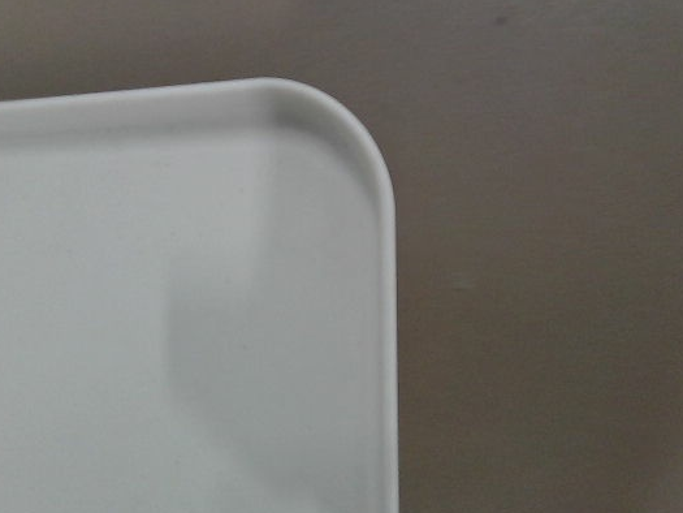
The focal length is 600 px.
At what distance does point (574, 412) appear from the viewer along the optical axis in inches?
8.37

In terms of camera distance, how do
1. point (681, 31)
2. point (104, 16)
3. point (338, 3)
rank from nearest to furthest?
point (681, 31), point (338, 3), point (104, 16)

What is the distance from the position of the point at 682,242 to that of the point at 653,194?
0.061 feet

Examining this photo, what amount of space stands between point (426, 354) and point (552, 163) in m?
0.082

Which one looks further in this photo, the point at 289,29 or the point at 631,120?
the point at 289,29

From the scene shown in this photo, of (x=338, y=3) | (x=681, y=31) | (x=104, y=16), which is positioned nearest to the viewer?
(x=681, y=31)

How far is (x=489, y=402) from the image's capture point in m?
0.219

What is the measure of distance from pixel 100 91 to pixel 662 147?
215mm

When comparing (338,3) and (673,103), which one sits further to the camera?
(338,3)

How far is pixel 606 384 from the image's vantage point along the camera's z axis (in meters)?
0.210

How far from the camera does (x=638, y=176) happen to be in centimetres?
20.3

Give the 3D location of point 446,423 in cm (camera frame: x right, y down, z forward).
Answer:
(3.9, 6.1, 22.3)

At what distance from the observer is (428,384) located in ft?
0.732

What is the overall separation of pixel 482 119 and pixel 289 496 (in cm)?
14.9

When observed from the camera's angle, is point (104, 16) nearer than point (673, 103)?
No

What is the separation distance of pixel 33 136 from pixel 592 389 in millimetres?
227

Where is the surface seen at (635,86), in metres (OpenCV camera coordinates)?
(0.099, -0.057, 0.201)

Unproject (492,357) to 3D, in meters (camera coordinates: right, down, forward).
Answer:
(0.054, 0.036, 0.218)

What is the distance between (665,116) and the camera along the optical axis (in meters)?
0.200

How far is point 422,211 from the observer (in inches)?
8.66

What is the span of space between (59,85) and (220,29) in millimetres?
76

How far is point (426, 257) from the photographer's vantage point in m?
0.221

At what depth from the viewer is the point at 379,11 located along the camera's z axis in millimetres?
219
